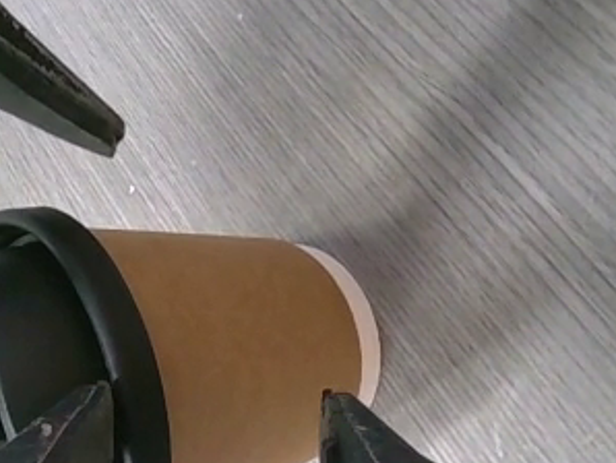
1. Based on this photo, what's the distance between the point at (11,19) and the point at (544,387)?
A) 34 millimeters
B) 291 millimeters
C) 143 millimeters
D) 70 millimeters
C
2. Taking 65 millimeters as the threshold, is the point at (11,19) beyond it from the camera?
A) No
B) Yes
B
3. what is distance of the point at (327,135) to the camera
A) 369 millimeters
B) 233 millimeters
B
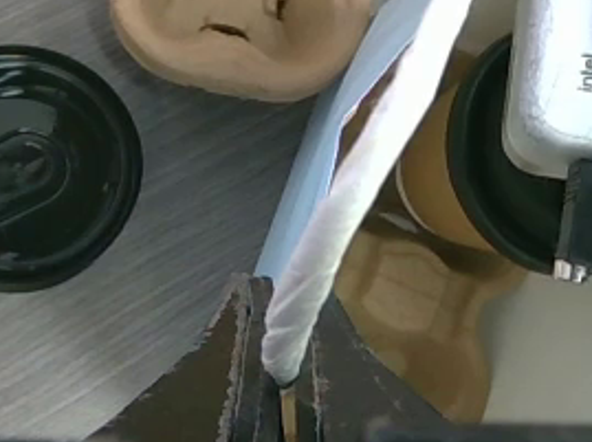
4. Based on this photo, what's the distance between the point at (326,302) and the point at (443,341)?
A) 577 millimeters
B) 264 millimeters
B
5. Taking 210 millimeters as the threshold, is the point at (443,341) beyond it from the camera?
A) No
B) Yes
B
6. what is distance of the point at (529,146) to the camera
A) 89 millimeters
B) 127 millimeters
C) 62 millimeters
B
